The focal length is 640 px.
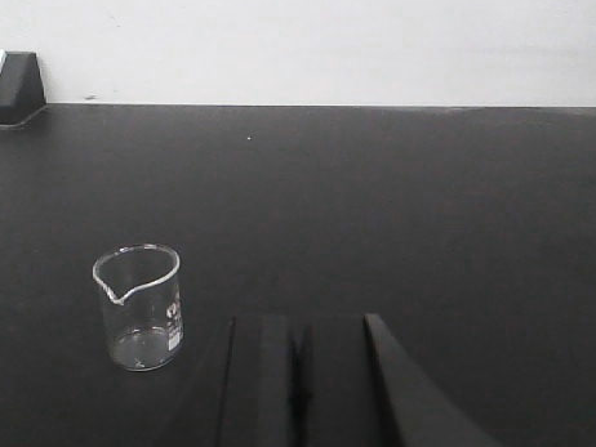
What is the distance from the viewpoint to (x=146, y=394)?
0.358 meters

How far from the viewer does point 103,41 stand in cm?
79.1

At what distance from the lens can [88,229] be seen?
1.722ft

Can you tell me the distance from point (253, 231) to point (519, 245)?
212 mm

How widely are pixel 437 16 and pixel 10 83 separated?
0.518m

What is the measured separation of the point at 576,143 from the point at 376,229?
31.1cm

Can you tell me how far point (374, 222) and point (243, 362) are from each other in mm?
444

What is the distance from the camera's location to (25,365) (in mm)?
380

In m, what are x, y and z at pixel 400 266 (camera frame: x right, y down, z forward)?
(0.076, 0.032, 0.477)

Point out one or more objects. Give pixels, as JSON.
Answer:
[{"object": "beaker", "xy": [141, 307]}]

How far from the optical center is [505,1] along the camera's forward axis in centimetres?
75.0

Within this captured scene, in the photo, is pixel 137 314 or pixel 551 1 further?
pixel 551 1

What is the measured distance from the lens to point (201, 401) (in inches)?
3.66

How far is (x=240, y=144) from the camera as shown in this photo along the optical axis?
0.696m

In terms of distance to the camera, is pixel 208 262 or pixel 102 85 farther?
pixel 102 85

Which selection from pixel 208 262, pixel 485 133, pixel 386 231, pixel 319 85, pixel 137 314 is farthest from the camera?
pixel 319 85

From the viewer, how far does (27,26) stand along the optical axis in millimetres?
786

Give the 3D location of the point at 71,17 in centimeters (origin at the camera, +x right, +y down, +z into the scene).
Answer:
(-27.8, -25.4, 77.8)
